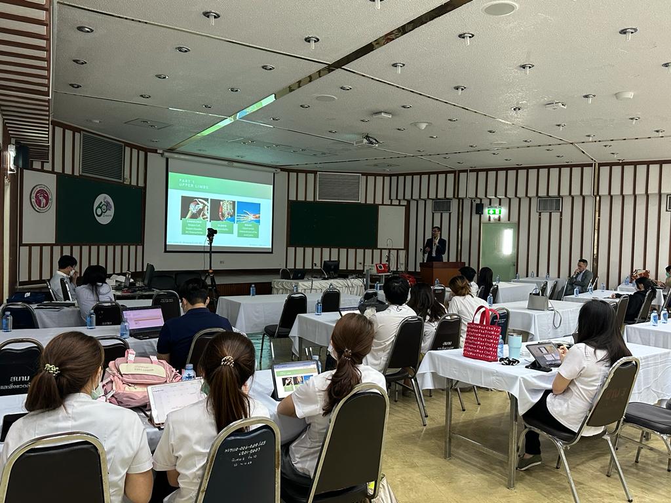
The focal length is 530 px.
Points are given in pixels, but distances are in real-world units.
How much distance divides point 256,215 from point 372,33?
9617mm

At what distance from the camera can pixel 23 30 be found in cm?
342

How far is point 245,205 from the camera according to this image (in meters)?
14.0

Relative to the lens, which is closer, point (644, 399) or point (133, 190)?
point (644, 399)

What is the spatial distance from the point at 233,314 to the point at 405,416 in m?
3.38

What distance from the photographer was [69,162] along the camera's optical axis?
9.86 meters

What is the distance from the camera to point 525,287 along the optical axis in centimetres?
1139

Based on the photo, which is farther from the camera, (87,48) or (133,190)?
(133,190)

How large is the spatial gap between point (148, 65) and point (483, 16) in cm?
378

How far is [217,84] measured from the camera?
693 cm

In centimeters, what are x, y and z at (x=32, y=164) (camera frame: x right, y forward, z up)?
(-519, 909, 150)

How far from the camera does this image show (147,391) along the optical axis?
2.59m

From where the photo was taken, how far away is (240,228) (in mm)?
13883

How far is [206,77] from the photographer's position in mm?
6613

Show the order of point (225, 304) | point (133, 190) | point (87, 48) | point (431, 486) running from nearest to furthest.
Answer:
1. point (431, 486)
2. point (87, 48)
3. point (225, 304)
4. point (133, 190)

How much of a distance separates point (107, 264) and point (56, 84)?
5.01 metres

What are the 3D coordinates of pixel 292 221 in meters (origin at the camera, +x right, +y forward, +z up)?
(-1.23, 15.20, 0.87)

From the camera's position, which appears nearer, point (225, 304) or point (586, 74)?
point (586, 74)

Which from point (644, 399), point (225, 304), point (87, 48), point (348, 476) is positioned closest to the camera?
point (348, 476)

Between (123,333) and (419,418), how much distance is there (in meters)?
2.81

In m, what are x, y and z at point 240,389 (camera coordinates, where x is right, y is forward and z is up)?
(-0.37, 2.07, -0.54)

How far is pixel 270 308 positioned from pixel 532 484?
177 inches

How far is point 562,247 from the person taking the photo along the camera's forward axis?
13648 mm
